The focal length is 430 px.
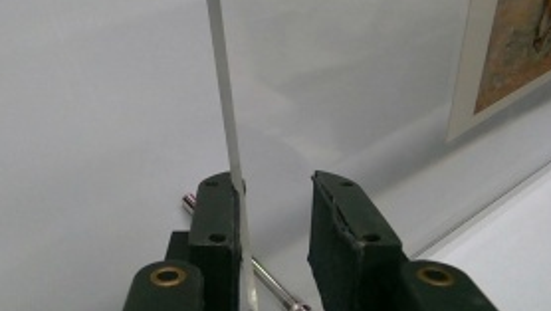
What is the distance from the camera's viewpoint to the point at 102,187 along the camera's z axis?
169 mm

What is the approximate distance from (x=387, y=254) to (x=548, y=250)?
5.83 inches

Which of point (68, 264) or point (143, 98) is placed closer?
point (68, 264)

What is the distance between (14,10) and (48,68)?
5.4 cm

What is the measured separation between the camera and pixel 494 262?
0.602ft

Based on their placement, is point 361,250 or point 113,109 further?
point 113,109

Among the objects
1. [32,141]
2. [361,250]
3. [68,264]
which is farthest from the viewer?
[32,141]

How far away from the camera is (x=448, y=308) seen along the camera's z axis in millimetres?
65

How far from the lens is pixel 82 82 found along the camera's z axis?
0.672 ft

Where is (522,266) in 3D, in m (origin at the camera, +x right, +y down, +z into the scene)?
(0.100, 0.046, 0.184)

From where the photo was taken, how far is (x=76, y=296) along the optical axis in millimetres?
139

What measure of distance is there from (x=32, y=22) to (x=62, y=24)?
16mm

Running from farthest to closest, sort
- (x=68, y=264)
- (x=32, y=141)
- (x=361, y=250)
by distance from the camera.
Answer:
(x=32, y=141) → (x=68, y=264) → (x=361, y=250)

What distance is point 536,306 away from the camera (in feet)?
0.56

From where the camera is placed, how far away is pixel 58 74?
205 millimetres

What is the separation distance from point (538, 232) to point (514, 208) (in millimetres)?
14

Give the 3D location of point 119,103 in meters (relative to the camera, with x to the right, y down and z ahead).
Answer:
(-0.074, -0.025, 0.200)

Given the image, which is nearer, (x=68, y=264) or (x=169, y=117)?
(x=68, y=264)

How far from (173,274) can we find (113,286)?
0.09 metres

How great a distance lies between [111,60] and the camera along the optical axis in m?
0.22

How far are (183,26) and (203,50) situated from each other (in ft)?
0.08

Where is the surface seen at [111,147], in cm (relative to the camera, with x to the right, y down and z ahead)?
(-7.2, -0.4, 18.3)

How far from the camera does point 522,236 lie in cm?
19.5
